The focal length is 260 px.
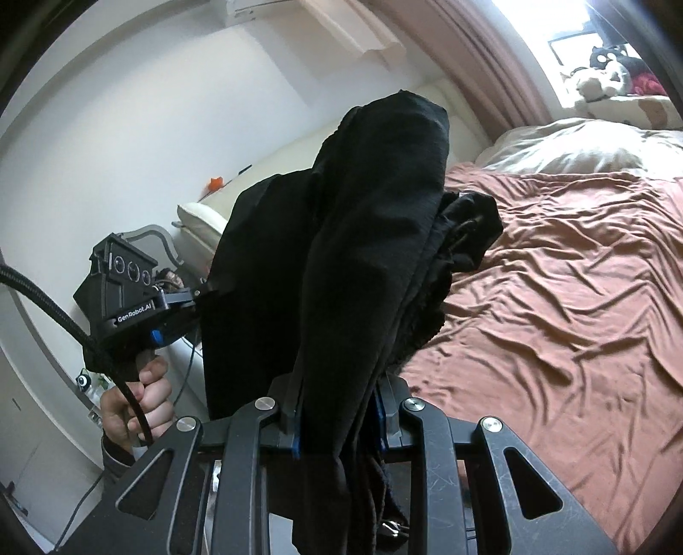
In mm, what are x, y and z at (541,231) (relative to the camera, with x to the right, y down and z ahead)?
(528, -158, 548)

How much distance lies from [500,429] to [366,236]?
0.074m

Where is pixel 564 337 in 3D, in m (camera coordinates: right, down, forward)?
(0.377, 0.074, 0.331)

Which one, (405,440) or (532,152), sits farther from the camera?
(532,152)

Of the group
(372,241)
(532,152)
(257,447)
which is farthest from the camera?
(532,152)

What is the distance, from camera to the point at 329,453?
81mm

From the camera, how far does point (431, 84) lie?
126.9 cm

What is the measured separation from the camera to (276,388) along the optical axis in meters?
0.092

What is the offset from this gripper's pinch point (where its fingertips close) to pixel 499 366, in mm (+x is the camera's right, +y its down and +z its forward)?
(270, 86, 259)

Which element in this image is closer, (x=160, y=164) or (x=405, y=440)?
(x=405, y=440)

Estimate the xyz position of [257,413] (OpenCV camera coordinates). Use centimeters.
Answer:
(-2.5, 3.8, 7.7)

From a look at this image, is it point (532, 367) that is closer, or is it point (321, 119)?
point (532, 367)

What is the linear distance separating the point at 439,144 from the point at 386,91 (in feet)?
5.055

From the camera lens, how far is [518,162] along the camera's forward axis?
32.09 inches

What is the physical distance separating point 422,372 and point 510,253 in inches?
15.17

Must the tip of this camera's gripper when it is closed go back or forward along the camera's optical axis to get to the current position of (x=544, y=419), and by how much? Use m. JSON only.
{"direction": "forward", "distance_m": 0.135}

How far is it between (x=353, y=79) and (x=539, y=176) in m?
1.036

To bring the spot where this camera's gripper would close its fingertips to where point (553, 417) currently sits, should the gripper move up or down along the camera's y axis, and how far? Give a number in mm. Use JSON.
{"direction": "down", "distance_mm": 134}

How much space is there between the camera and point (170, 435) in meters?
0.061

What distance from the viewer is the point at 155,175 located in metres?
0.844

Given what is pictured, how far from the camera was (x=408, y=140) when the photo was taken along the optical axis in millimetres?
93

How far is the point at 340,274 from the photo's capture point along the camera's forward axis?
0.090m

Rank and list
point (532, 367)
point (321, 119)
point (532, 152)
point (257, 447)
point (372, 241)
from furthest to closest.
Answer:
point (321, 119), point (532, 152), point (532, 367), point (372, 241), point (257, 447)

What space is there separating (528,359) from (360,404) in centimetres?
41.4

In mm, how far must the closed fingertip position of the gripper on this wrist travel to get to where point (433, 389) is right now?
378

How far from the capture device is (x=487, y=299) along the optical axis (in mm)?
535

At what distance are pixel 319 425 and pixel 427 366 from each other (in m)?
0.462
